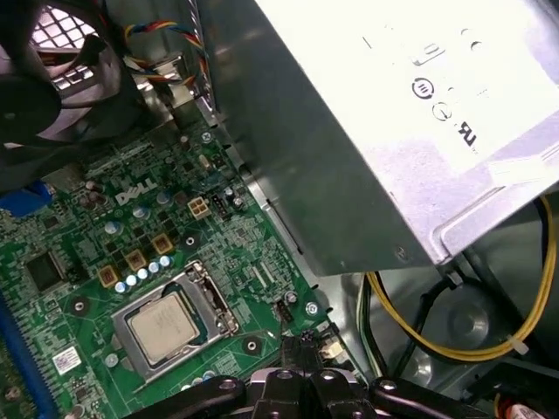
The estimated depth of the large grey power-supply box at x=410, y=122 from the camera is 0.09m.
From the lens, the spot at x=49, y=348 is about 0.20m away.
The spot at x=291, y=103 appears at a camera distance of 0.11m.
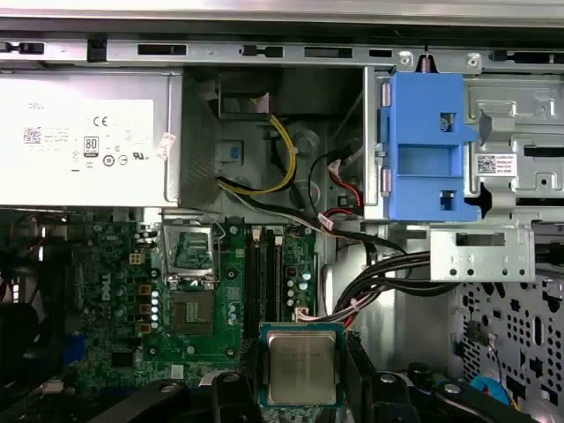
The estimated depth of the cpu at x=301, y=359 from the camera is 0.15m.
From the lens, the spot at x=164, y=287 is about 0.34m away.
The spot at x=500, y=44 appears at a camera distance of 0.19m.
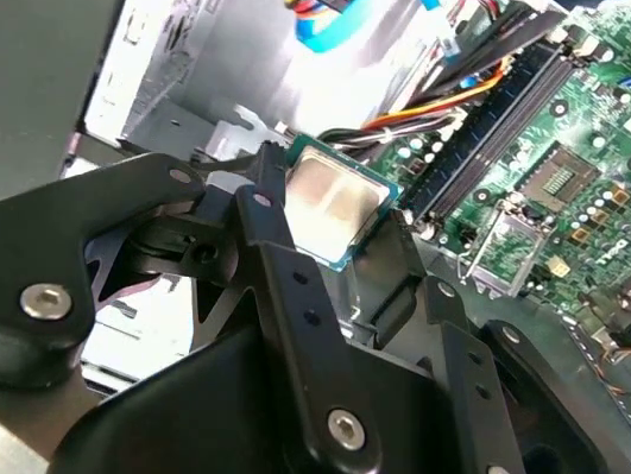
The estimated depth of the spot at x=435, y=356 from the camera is 0.10m.
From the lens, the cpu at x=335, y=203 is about 0.15m away.
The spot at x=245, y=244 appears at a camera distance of 0.10m.
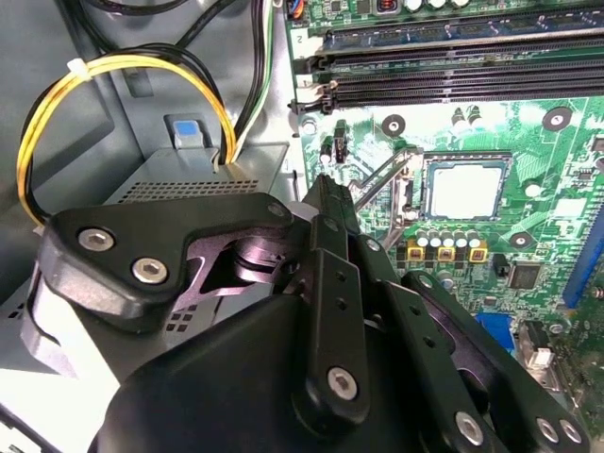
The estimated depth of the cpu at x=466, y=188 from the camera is 0.20m.
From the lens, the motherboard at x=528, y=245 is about 0.22m away.
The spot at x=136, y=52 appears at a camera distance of 0.13m.
